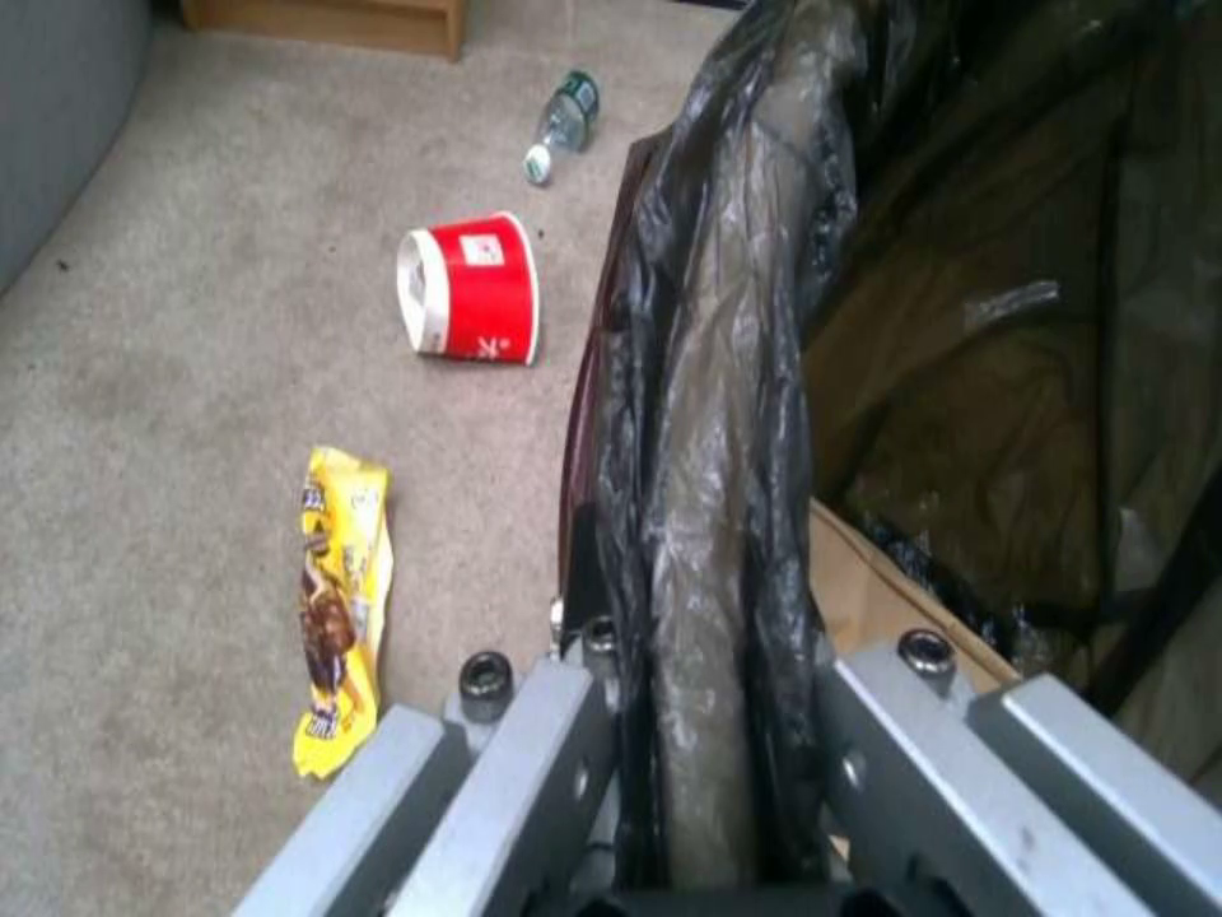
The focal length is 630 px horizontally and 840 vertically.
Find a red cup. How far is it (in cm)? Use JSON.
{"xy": [472, 289], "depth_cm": 57.9}
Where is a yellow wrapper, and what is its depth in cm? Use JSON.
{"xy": [339, 599], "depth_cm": 44.6}
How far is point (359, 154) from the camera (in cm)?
81.8
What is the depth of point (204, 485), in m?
0.516
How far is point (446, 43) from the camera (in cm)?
100.8
